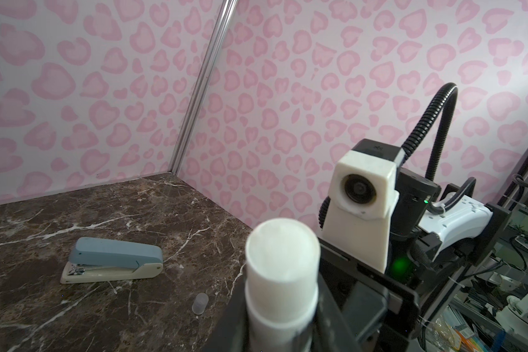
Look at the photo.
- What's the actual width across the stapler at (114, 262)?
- Something like 73 mm.
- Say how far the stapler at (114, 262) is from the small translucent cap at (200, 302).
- roughly 172 mm
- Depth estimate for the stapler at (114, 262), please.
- The stapler at (114, 262) sits about 383 mm away.
